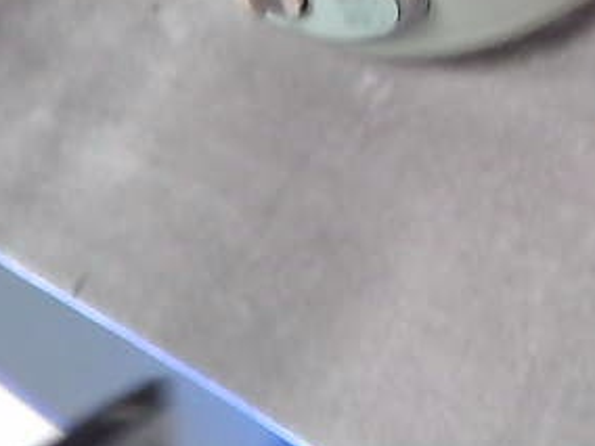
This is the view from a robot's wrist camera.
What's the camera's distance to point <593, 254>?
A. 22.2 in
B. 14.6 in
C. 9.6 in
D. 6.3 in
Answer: B.
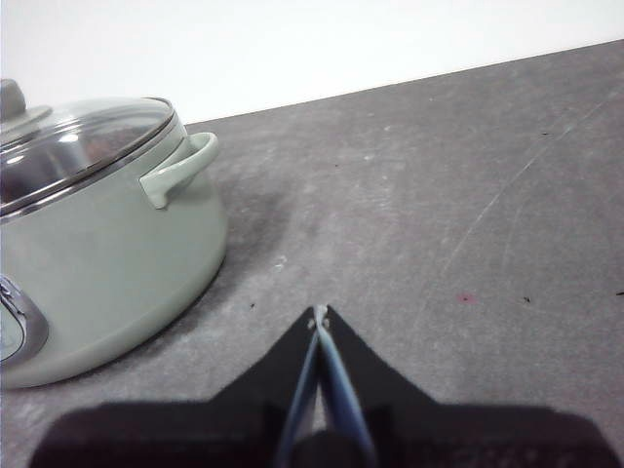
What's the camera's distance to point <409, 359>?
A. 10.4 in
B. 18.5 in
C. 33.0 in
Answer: A.
